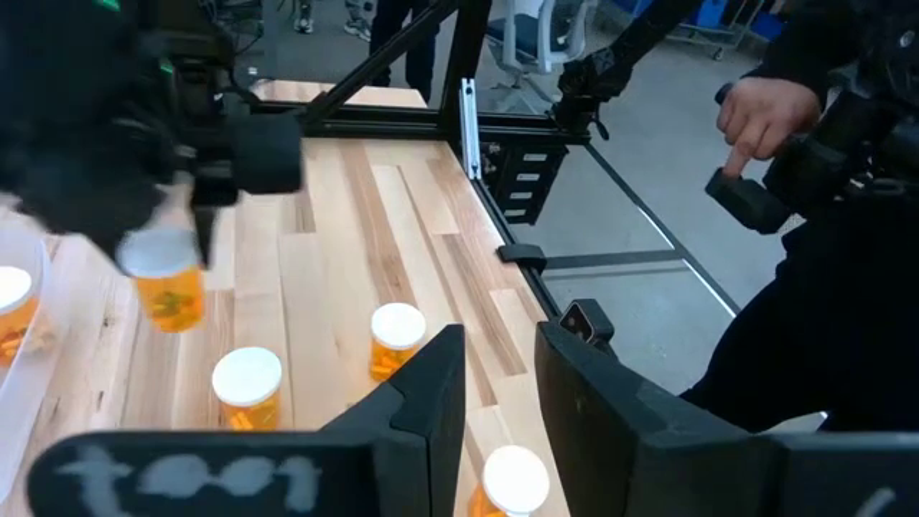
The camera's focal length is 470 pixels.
Suppose the white cap at (247, 371) gets towed away from the bottle at (511, 490). Which side of the white cap at (247, 371) is at the front, left or right? Answer in JSON.
Answer: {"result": "left"}
In the camera image, the bottle at (511, 490) is present on which side of the white cap at (247, 371): left or right? Answer in JSON.
Answer: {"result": "right"}
Moving your eyes upward from the bottom of the picture, which do you hit first: the white cap at (247, 371) or the bottle at (511, 490)? Answer in JSON.
Answer: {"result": "the bottle"}
